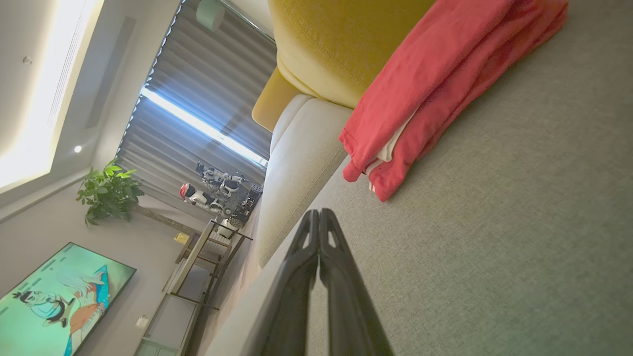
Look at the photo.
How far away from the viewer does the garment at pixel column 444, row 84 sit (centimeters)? approx. 20.7 cm
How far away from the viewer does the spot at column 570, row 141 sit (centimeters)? approx. 13.8 cm
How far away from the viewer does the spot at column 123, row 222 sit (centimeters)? approx. 313.5 cm
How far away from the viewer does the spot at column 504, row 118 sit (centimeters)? approx. 18.3 cm
